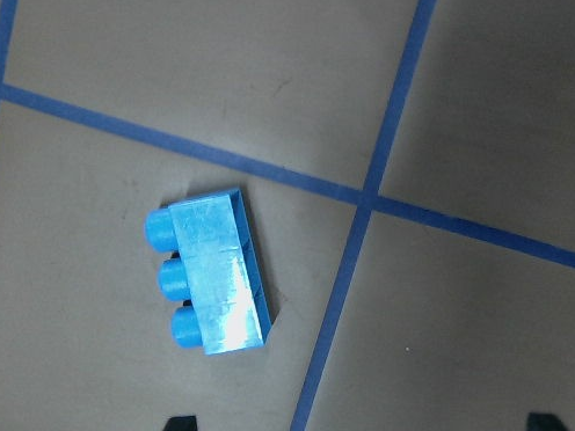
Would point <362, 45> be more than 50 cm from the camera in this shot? No
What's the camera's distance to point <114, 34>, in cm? 33.0 cm
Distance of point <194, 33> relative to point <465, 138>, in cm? 17.5 cm
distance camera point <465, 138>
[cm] 32.4 cm
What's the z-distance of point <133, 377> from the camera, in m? 0.370 m
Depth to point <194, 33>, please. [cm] 32.7 cm
